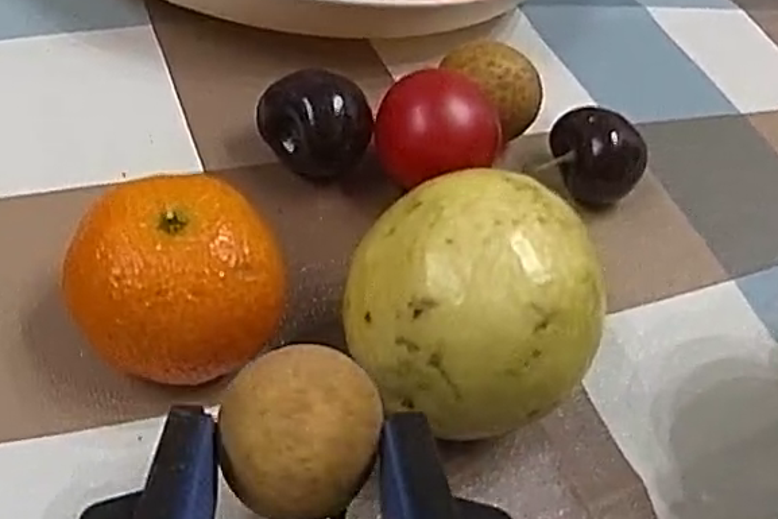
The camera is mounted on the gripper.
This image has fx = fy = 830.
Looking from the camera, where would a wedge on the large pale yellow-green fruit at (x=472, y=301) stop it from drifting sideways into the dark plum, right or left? left
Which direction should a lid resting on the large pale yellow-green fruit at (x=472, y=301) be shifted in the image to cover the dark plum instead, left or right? left
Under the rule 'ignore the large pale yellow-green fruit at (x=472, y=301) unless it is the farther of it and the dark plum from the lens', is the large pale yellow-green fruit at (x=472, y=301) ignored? yes
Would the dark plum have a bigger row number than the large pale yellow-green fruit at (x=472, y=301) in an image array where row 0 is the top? no
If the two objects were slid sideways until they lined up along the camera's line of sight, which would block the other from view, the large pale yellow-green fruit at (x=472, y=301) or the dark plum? the large pale yellow-green fruit
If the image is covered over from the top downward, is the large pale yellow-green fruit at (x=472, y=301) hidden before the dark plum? no
